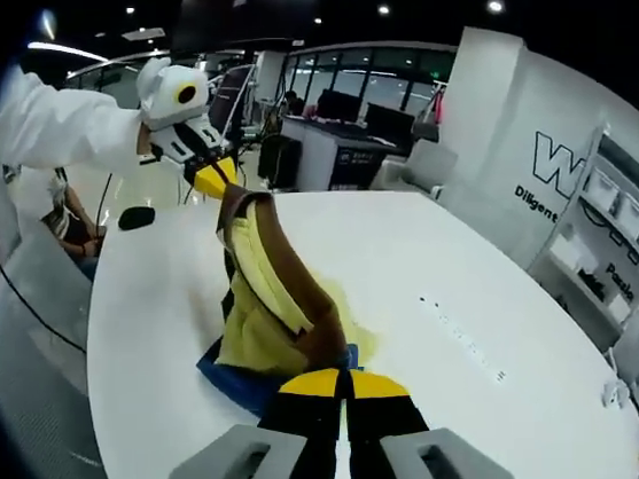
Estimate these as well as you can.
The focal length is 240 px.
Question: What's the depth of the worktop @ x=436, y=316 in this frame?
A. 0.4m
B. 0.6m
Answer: A.

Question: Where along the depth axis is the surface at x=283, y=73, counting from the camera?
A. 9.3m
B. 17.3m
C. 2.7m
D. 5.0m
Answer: D.

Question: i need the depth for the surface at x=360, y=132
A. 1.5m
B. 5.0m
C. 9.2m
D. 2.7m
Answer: D.

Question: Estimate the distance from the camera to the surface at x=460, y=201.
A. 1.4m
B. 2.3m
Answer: B.

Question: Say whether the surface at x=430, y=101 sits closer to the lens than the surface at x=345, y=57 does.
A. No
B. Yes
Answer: B.

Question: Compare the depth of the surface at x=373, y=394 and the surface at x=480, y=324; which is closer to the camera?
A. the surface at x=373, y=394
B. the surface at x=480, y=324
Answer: A.

